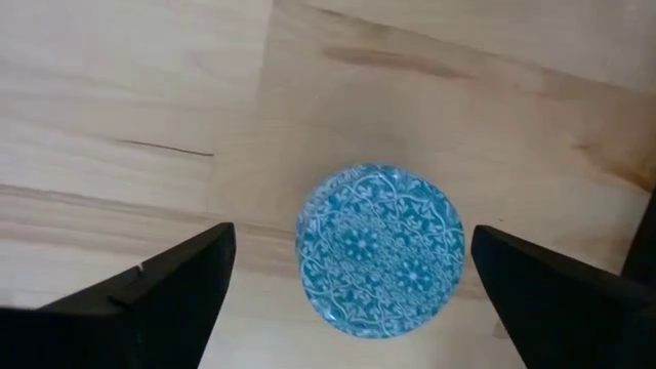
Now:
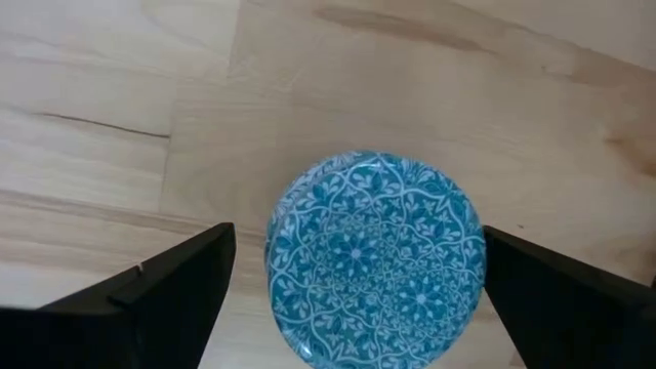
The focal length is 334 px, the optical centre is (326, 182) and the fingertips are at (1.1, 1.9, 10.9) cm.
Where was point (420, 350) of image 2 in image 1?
[413, 313]
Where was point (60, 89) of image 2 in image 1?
[132, 121]
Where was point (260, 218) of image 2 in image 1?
[284, 216]
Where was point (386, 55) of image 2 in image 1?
[382, 84]
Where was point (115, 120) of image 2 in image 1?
[172, 143]
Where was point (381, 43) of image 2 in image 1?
[376, 75]
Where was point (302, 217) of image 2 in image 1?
[321, 219]
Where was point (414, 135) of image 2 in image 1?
[409, 146]
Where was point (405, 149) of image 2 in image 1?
[402, 157]
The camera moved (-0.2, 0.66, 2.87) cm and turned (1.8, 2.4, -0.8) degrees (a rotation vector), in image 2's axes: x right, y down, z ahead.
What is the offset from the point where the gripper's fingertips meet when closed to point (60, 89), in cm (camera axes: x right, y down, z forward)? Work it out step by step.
In image 1: (132, 121)
Lens distortion: small
Corrected for the turn = (132, 121) rotated by (-1.8, -2.4, 0.8) degrees = (115, 128)
Disparity in x = 115 - 60 = 55 px
Pixels from centre = 115 - 326 = -211 px
Depth = (focal length · move right - pixels from centre · move ahead) / disparity = (334 · (-0.2) - (-211) · 2.87) / 55 = (-66.8 - (-605.57)) / 55 = 538.77 / 55 = 9.8 cm
Right of the camera = (x - centre x) · depth / focal length = (60 - 326) · 9.8 / 334 = -7.8 cm
Down from the camera = (y - centre y) · depth / focal length = (89 - 182) · 9.8 / 334 = -2.7 cm
Offset = (right, down, depth) - fingertips = (-7.8, -2.7, 9.8) - (1.1, 1.9, 10.9) = (-8.9, -4.6, -1.1) cm
Between the fingers? no
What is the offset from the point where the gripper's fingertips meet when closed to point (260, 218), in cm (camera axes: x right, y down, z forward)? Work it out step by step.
In image 1: (284, 216)
Lens distortion: small
Corrected for the turn = (284, 216) rotated by (-1.8, -2.4, 0.8) degrees = (269, 226)
Disparity in x = 269 - 260 = 9 px, too small to triangulate
Estimated depth ≈ 11.7 cm
Right of the camera = (x - centre x) · depth / focal length = (260 - 326) · 11.7 / 334 = -2.3 cm
Down from the camera = (y - centre y) · depth / focal length = (218 - 182) · 11.7 / 334 = 1.3 cm
Offset = (right, down, depth) - fingertips = (-2.3, 1.3, 11.7) - (1.1, 1.9, 10.9) = (-3.4, -0.6, 0.8) cm
Between the fingers? maybe
